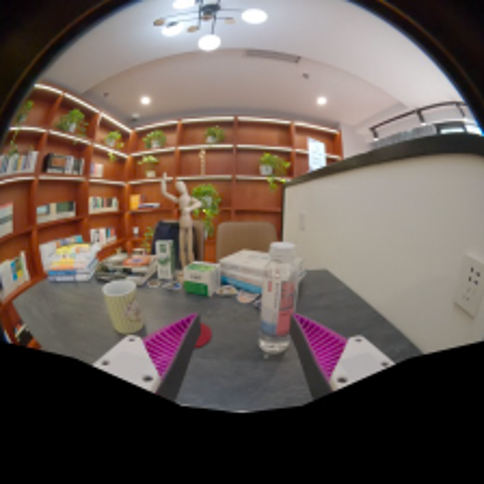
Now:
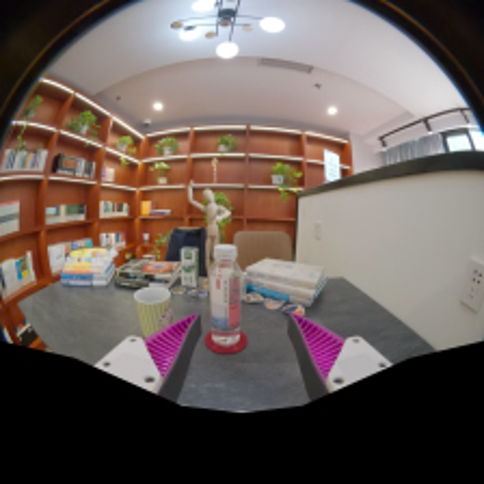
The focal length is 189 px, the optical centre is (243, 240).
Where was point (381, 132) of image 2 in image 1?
[372, 123]
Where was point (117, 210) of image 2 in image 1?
[106, 205]
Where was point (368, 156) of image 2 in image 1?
[359, 146]
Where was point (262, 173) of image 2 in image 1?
[250, 164]
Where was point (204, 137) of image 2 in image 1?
[191, 129]
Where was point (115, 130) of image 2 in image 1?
[103, 126]
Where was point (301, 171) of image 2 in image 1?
[290, 161]
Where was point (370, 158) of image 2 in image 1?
[361, 149]
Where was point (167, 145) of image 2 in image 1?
[155, 139]
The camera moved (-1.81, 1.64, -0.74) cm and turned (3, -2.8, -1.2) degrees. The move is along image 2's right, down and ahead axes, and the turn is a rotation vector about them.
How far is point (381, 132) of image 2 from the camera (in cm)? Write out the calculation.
In image 1: (372, 123)
Lens distortion: too large to triangulate
Estimated depth ≈ 172.7 cm
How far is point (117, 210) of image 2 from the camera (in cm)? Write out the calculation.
In image 1: (106, 205)
Lens distortion: too large to triangulate
Estimated depth ≈ 200.4 cm
